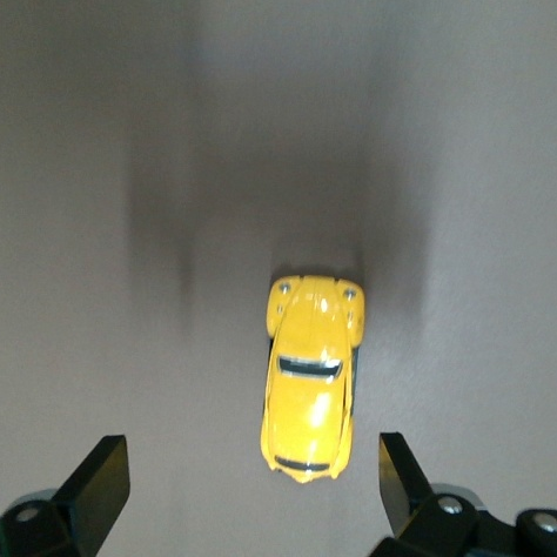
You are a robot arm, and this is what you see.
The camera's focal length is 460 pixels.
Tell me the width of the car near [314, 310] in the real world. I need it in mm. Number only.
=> 39
